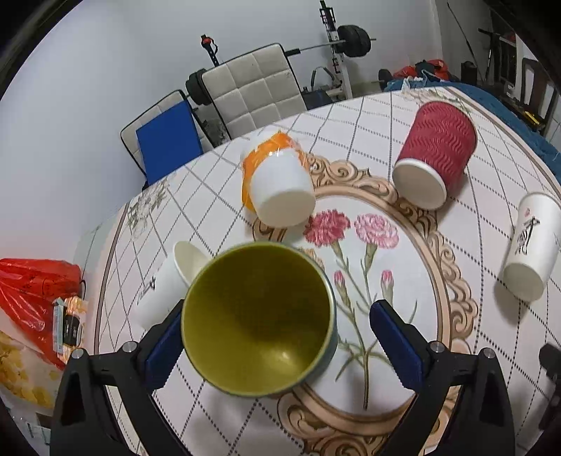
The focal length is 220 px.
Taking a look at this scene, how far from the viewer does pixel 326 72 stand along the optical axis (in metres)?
1.554

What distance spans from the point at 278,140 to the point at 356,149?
12.4 cm

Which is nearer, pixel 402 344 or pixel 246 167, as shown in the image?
pixel 402 344

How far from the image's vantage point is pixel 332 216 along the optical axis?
22.4 cm

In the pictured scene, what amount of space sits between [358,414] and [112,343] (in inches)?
13.34

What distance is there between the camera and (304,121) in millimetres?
347

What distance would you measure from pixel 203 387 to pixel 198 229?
20.0 centimetres

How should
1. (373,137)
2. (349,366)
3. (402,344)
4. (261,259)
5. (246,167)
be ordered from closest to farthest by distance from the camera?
(402,344)
(261,259)
(349,366)
(246,167)
(373,137)

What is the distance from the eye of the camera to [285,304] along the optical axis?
144mm

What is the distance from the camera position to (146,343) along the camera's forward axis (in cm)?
7.0

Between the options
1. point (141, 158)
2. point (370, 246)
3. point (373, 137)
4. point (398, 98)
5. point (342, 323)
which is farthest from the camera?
point (141, 158)

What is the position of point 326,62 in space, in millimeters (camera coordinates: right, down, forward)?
(419, -1645, 1492)

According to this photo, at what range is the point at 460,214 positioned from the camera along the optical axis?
171 millimetres

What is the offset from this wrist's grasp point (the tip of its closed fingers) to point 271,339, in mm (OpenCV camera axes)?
(-7, 39, 13)

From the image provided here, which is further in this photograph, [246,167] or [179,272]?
[246,167]

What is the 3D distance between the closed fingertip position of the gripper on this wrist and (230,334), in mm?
41

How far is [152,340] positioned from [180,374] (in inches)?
6.06

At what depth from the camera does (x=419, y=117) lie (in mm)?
172

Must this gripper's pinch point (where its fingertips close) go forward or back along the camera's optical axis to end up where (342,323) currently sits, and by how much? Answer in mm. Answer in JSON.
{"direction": "forward", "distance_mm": 34}

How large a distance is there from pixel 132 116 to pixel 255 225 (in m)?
1.245

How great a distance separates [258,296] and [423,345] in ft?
0.324

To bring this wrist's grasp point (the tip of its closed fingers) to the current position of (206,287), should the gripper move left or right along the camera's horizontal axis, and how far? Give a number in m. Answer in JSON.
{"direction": "left", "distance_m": 0.040}

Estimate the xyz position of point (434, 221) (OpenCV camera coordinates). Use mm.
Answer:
(156, -17, 179)

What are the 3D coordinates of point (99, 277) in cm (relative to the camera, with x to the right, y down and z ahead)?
(-37.6, 8.3, 31.8)

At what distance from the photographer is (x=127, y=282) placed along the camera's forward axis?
0.278 m

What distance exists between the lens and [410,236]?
18.2 centimetres

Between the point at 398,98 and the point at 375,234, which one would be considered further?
the point at 398,98
